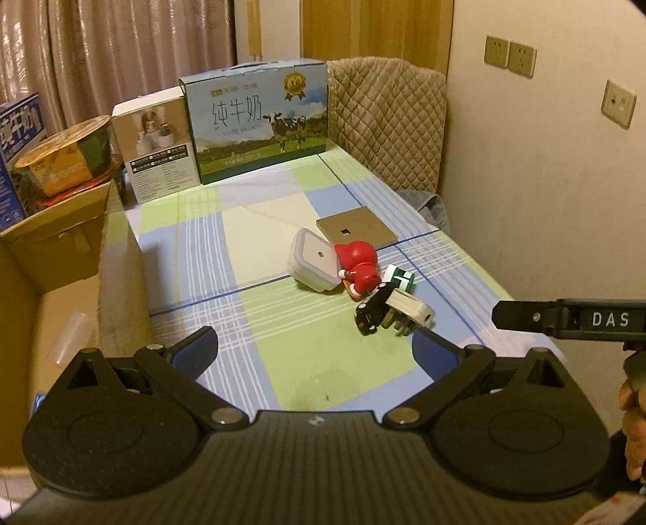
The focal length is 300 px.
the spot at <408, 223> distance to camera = 45.1 centimetres
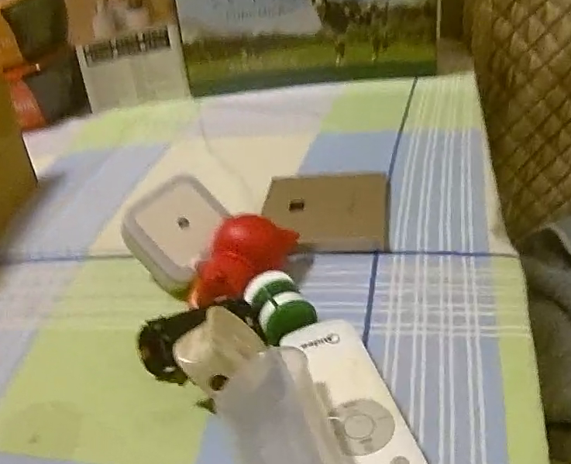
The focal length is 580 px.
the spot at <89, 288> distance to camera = 40.1 centimetres
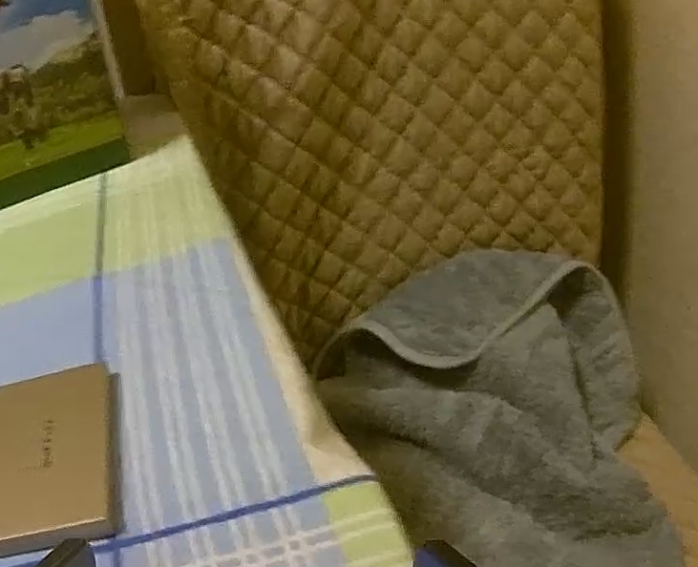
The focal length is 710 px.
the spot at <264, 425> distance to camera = 26.4 centimetres
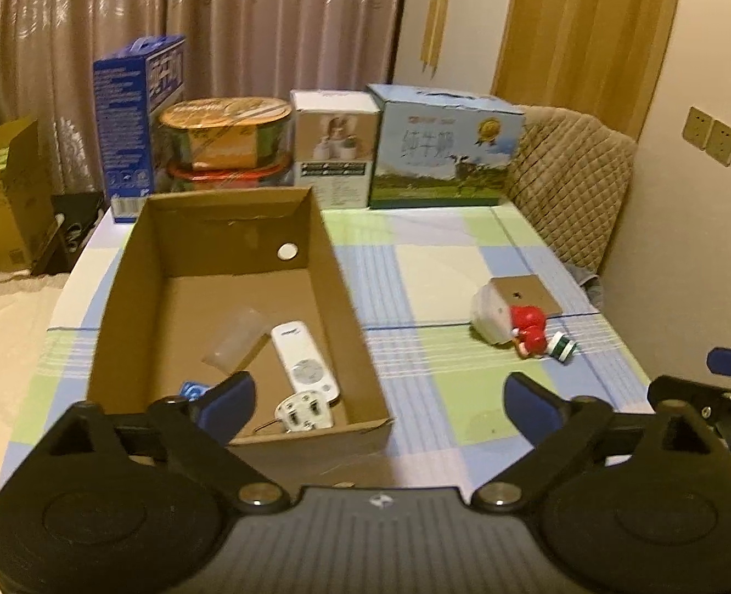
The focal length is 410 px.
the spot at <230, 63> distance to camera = 132.4 centimetres
